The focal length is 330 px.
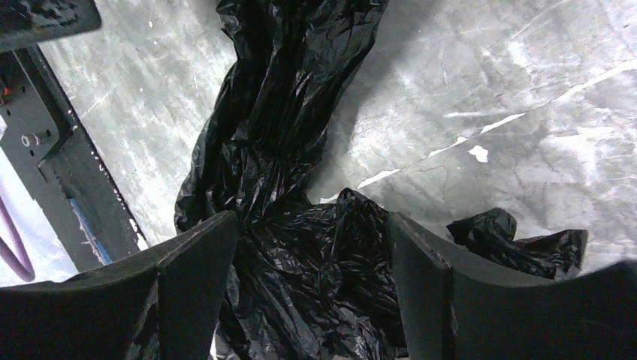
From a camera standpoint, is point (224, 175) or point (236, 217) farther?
point (224, 175)

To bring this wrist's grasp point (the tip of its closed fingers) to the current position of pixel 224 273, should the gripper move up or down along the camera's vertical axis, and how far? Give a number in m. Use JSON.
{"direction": "down", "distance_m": 0.020}

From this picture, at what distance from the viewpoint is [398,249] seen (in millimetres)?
128

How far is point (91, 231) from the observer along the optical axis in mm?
295

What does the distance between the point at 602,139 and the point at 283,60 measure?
0.447 feet

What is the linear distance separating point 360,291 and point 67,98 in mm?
276

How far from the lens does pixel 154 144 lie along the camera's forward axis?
0.234 m

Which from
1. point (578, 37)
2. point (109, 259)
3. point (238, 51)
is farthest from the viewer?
point (109, 259)

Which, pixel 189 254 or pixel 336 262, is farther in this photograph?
pixel 336 262

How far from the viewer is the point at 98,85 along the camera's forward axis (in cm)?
24.3

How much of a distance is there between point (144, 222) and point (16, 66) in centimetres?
16.5

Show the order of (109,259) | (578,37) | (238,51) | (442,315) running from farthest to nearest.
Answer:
(109,259) → (238,51) → (578,37) → (442,315)

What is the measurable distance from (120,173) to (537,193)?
0.928 feet

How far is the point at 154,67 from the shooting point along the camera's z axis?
0.214m

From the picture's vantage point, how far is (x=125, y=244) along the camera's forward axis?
0.281m

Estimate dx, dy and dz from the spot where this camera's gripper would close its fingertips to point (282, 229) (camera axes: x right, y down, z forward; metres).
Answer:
(-0.016, 0.008, 0.023)

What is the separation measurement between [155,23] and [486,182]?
21.4 cm

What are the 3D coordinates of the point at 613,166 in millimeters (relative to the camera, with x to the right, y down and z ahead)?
(114, -5, 127)

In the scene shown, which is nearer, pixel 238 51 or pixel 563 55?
pixel 563 55

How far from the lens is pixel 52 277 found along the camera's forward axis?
354 mm

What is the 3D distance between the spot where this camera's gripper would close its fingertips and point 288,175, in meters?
0.032

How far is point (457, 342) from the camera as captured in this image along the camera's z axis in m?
0.073

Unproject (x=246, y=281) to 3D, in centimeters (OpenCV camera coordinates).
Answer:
(-4.1, 5.5, 17.4)

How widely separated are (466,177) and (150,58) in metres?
0.207

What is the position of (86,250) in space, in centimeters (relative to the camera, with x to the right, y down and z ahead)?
(-22.7, 6.9, 30.6)

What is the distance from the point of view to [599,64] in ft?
0.396

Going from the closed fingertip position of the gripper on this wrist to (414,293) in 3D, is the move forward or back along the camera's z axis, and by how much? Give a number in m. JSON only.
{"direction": "back", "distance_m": 0.043}
